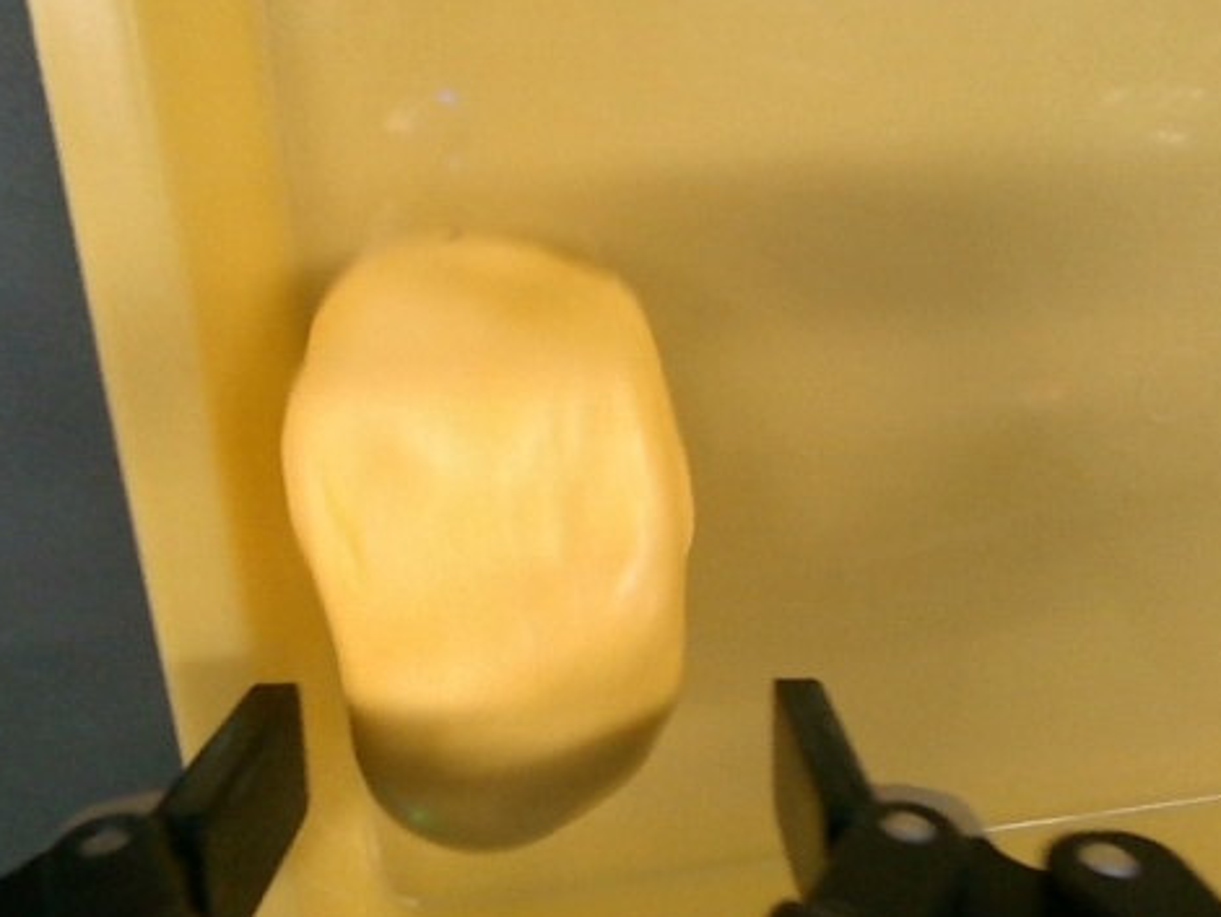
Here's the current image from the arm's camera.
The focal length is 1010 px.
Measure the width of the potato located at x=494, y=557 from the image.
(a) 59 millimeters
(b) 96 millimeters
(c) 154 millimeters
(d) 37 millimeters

a

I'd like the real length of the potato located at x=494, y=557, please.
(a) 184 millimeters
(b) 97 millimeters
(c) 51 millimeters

b

